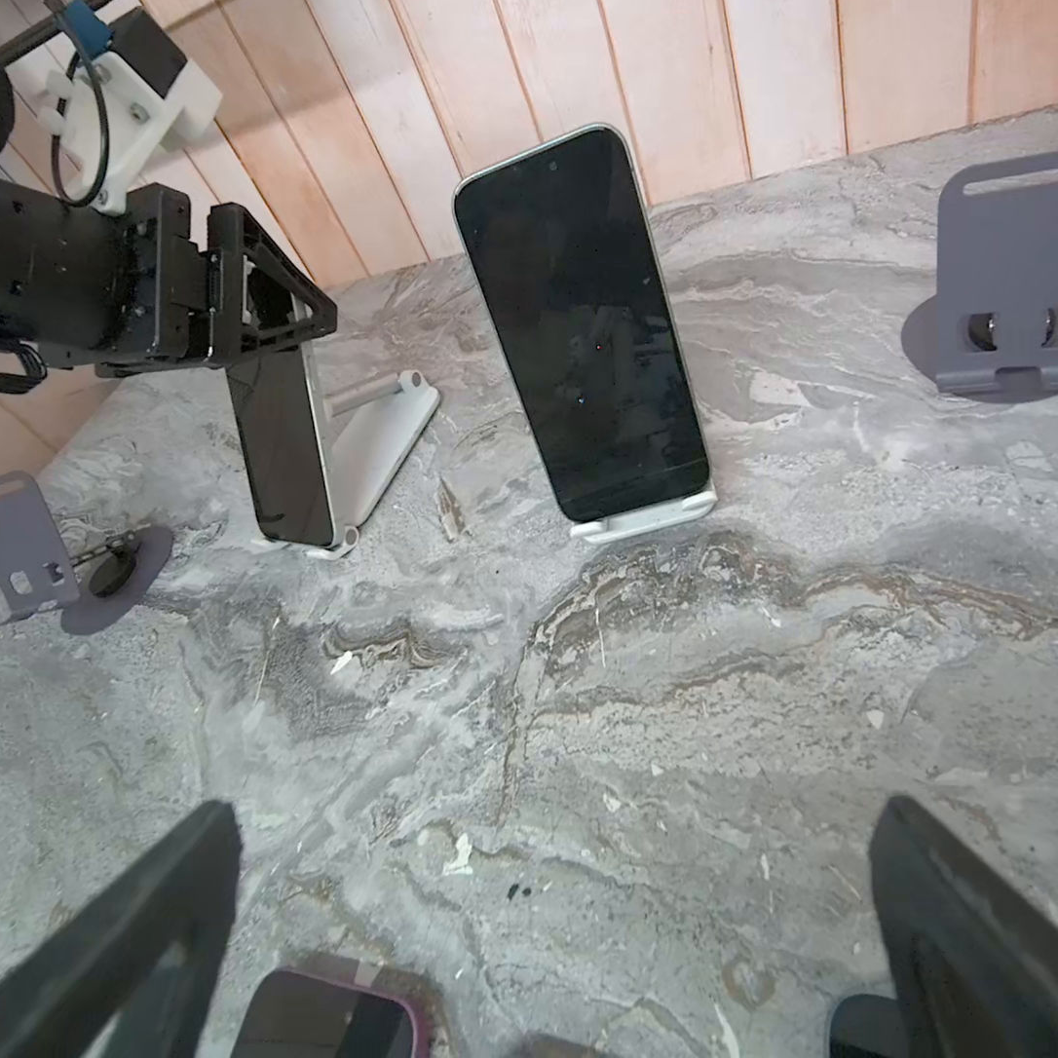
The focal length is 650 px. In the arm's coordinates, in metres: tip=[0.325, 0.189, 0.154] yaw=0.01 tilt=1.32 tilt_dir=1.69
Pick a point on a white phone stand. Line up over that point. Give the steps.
White phone stand: at (372, 435)
Where the gripper would land: (739, 1022)
Error right in the image ≈ -0.176 m
Error up in the image ≈ 0.297 m
Image right, in the arm's axes = (cos(yaw), sin(yaw)) = (cos(0.01), sin(0.01)) = (1.000, 0.010)
Image up, in the arm's axes = (-sin(yaw), cos(yaw)) = (-0.010, 1.000)
Move = error right · image right + error up · image up = -0.176 · (1.000, 0.010) + 0.297 · (-0.010, 1.000) = (-0.179, 0.295) m
New position = tip + move = (0.325, 0.189) + (-0.179, 0.295) = (0.146, 0.484) m
Distance to move = √((-0.179)² + 0.295²) = 0.345 m
Lined up already (within 0.02 m)? 0.345 ≥ 0.02, so no
